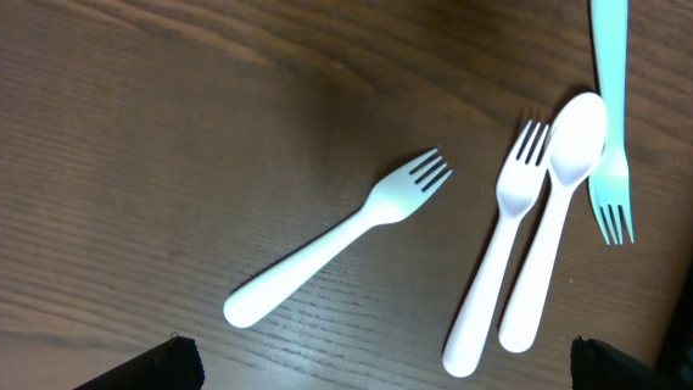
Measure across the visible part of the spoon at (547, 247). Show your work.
Physical size ≈ 16.0 cm
Edges: (521, 351), (588, 93)
Apparent size = √((588 - 521)² + (351 - 93)²) = 267 px
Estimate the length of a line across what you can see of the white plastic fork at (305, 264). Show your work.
Physical size ≈ 16.0 cm
Edges: (229, 322), (442, 162)
Apparent size = √((442 - 229)² + (322 - 162)²) = 266 px
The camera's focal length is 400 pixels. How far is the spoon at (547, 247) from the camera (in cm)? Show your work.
Depth = focal length · physical size / apparent size = 400 · 16.0 / 267 = 24.0 cm
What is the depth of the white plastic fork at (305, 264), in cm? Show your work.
Depth = focal length · physical size / apparent size = 400 · 16.0 / 266 = 24.1 cm
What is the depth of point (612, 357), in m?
0.080
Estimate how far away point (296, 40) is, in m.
0.225
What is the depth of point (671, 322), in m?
0.254
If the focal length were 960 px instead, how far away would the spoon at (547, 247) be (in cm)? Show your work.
Depth = focal length · physical size / apparent size = 960 · 16.0 / 267 = 57.5 cm
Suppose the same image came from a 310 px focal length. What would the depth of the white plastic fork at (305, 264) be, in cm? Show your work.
Depth = focal length · physical size / apparent size = 310 · 16.0 / 266 = 18.6 cm
